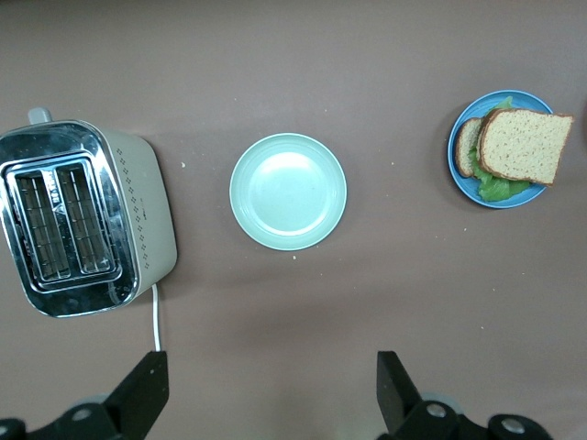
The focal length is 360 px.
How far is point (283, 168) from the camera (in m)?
0.617
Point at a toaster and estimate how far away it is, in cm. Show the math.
Pixel: (84, 206)
Opposite edges: (65, 120), (106, 310)
Apparent span = sqrt((106 - 65)**2 + (310 - 120)**2) = 194 px
True span ~ 24.6 cm
Depth = focal length * true span / apparent span = 360 * 24.6 / 194 = 45.6 cm
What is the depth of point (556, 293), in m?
0.664
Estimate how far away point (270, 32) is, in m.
0.597
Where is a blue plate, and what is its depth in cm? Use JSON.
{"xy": [523, 100], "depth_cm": 61.0}
